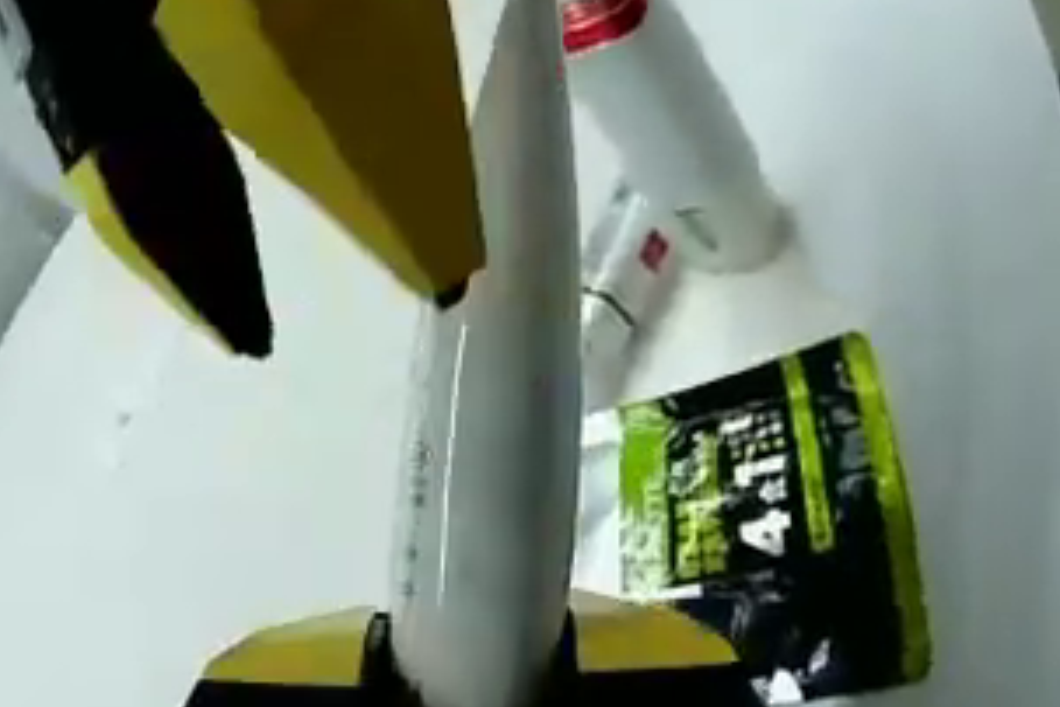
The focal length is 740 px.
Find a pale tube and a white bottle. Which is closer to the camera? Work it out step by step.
Pale tube: at (488, 505), depth: about 9.2 cm
White bottle: at (641, 78), depth: about 21.1 cm
Depths: 9.2 < 21.1
Answer: pale tube
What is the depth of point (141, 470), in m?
0.48
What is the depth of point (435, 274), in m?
0.08
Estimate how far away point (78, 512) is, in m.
0.51
